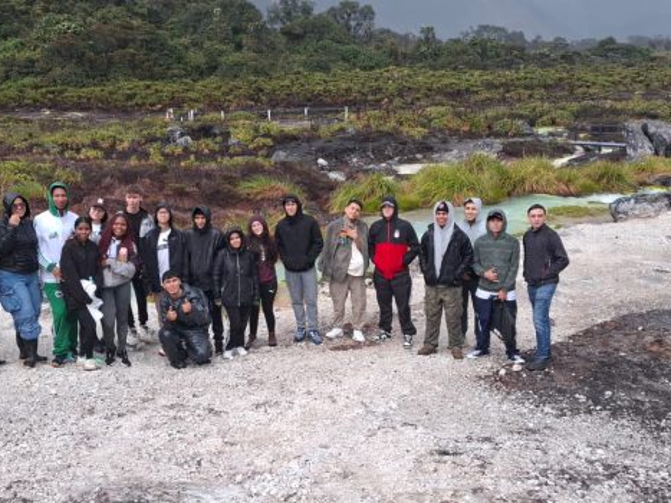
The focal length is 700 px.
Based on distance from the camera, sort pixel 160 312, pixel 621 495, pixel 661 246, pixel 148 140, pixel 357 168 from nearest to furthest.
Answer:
pixel 621 495 → pixel 160 312 → pixel 661 246 → pixel 357 168 → pixel 148 140

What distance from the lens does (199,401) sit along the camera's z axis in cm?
538

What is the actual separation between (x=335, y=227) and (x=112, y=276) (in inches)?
82.2

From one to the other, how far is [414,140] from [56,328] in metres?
19.3

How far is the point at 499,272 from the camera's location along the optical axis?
5.91 meters

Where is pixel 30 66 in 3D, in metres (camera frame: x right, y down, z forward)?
(-21.33, -12.94, 47.68)

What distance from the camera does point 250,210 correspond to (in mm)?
14159

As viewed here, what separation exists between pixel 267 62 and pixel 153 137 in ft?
108

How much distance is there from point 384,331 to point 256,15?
70.1 meters

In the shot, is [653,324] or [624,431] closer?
[624,431]

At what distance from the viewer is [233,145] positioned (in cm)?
2390

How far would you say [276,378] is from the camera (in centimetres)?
586

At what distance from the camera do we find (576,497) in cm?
411

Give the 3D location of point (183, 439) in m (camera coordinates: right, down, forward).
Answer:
(-1.06, 1.30, 4.78)

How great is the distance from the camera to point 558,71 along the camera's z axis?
186 ft

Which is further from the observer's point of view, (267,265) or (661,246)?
(661,246)

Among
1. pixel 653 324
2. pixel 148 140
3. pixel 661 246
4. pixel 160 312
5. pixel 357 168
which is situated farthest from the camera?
pixel 148 140

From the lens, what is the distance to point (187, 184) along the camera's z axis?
610 inches

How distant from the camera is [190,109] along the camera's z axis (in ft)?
123

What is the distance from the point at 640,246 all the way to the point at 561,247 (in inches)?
227

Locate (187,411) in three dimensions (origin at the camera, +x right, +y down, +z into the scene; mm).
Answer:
(-1117, 1207, 5204)

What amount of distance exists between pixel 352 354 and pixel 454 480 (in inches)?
91.0

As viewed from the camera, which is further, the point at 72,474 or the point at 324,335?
the point at 324,335
